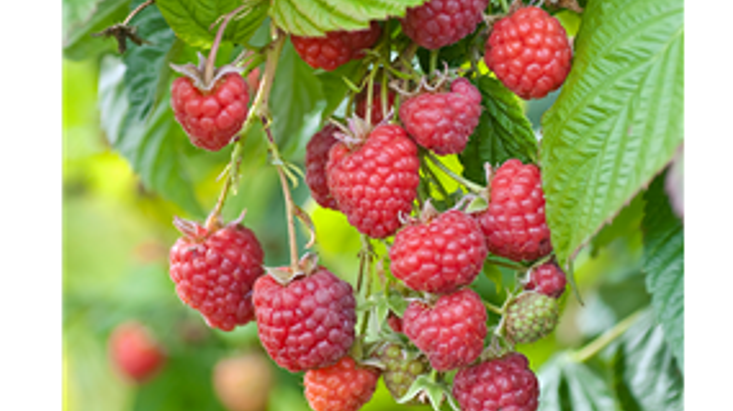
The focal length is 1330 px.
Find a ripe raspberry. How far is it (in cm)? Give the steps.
Location: (374, 178)
Opposite edges: (369, 235), (384, 124)
Size in pixels = √((384 − 369)² + (235 − 124)²) = 112 px
Real size ≈ 2.4 cm
Depth = focal length × real size / size in pixels = 1330 × 2.4 / 112 = 28.5 cm
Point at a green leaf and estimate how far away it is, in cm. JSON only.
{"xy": [621, 86], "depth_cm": 26.8}
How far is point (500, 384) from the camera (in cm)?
29.0
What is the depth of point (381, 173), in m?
0.282
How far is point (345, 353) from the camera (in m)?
0.292
